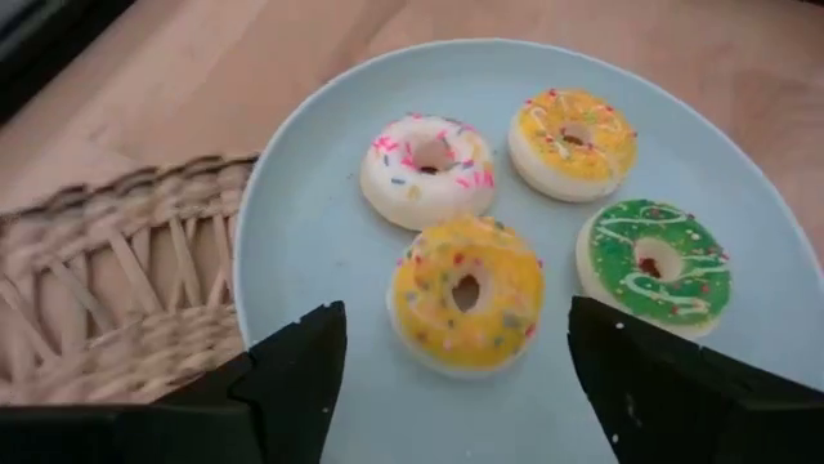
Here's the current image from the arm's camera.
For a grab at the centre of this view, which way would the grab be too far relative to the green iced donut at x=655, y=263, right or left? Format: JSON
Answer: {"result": "left"}
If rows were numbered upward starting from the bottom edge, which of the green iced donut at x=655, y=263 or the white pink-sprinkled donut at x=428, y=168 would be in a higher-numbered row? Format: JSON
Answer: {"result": "the white pink-sprinkled donut"}
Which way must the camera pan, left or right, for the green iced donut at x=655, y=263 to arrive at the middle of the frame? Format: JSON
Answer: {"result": "right"}
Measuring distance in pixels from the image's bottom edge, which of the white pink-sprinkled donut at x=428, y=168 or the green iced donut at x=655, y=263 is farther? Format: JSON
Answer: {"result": "the white pink-sprinkled donut"}
